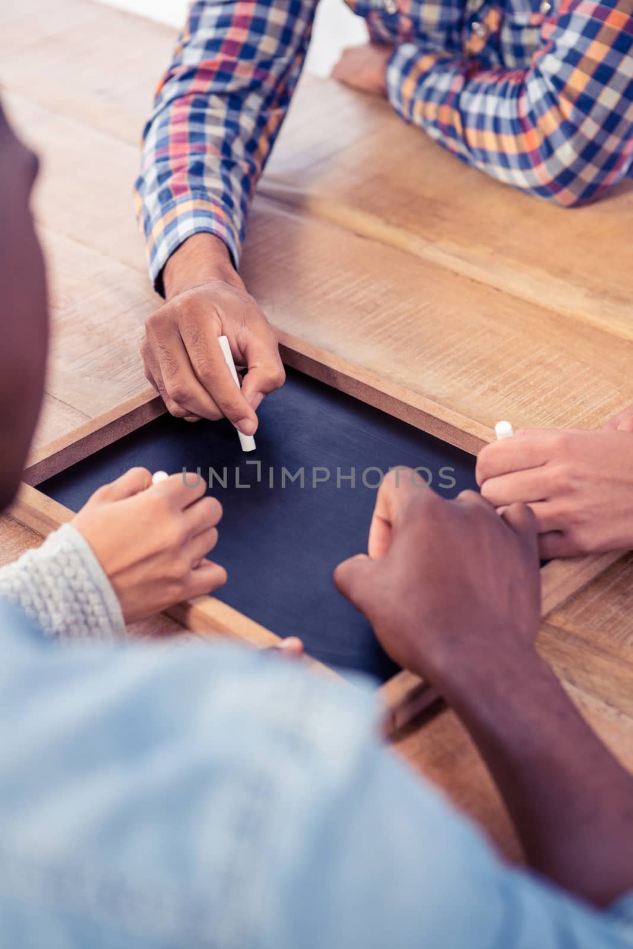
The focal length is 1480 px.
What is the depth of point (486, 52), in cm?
137.3
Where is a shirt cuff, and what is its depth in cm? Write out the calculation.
Pixel: (184, 228)
Edges: (146, 247), (227, 213)
Span in the image = √((227 − 146)² + (247 − 213)²) = 88 px
Physical span ≈ 6.8 cm
Distance from the camera = focal length × physical span / span in the image = 1480 × 6.8 / 88 = 114.4 cm
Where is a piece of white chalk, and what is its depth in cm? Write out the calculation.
Pixel: (234, 372)
Edges: (223, 336), (248, 451)
Span in the image = √((248 − 223)² + (451 − 336)²) = 118 px
Physical span ≈ 7.8 cm
Distance from the camera = focal length × physical span / span in the image = 1480 × 7.8 / 118 = 97.8 cm
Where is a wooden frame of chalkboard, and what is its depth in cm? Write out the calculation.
Pixel: (343, 381)
Edges: (39, 452), (613, 561)
Span in the image = √((613 − 39)² + (561 − 452)²) = 584 px
Physical span ≈ 38.3 cm
Distance from the camera = focal length × physical span / span in the image = 1480 × 38.3 / 584 = 97.1 cm
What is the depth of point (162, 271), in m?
1.138
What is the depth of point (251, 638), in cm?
84.5
